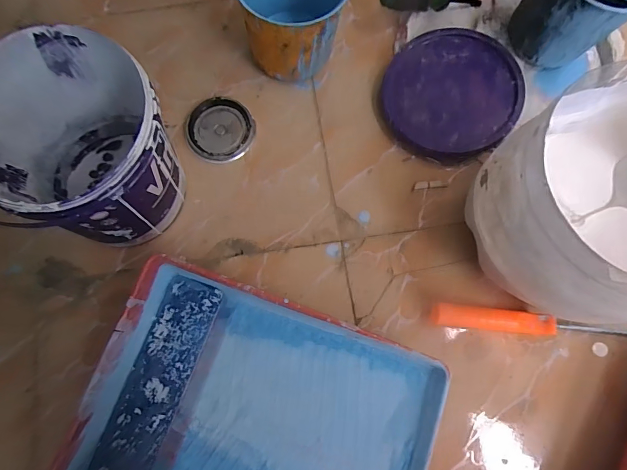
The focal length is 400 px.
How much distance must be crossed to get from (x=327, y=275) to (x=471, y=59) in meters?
0.362

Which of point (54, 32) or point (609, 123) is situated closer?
point (54, 32)

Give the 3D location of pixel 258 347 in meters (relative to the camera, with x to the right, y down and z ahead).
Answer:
(-0.066, 0.135, 0.461)

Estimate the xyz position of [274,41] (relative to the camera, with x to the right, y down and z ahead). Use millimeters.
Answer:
(-49, -237, 499)

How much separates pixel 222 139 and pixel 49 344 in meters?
0.349

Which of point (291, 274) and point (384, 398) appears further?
point (291, 274)

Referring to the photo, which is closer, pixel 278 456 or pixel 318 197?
pixel 278 456

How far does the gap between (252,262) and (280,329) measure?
100 millimetres

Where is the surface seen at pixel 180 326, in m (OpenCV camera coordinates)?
(-0.167, 0.115, 0.477)

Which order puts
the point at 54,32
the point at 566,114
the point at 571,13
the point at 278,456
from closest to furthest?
the point at 54,32 → the point at 278,456 → the point at 566,114 → the point at 571,13

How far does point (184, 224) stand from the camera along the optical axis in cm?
52.6

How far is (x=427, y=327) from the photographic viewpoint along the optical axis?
1.656 ft

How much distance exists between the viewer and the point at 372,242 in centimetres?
53.6

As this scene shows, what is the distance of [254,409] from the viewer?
441mm

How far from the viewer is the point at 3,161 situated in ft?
1.320

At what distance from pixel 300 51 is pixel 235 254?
0.271 m

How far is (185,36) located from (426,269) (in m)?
0.489

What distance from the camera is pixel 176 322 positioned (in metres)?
0.479

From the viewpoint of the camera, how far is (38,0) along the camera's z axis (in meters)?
0.596

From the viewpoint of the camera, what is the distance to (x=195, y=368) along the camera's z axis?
467 mm

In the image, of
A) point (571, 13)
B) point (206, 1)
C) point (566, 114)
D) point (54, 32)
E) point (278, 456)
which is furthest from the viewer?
point (206, 1)

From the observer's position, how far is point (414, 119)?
56.1 centimetres

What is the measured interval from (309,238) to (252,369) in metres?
0.184
